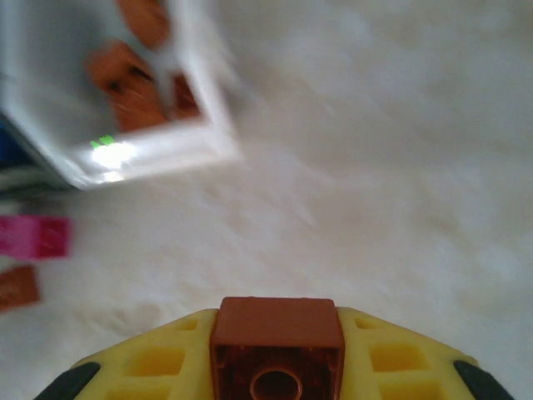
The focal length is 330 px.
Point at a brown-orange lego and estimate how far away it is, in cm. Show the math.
Pixel: (277, 346)
Edges: (210, 348), (344, 348)
Apparent span = 344 - 210 = 134 px
True span ≈ 2.8 cm
Depth = focal length × true span / apparent span = 330 × 2.8 / 134 = 6.9 cm
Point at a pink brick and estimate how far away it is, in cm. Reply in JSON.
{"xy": [33, 236], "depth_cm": 22.9}
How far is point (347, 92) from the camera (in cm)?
21.7
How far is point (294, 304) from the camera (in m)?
0.08
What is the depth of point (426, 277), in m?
0.20
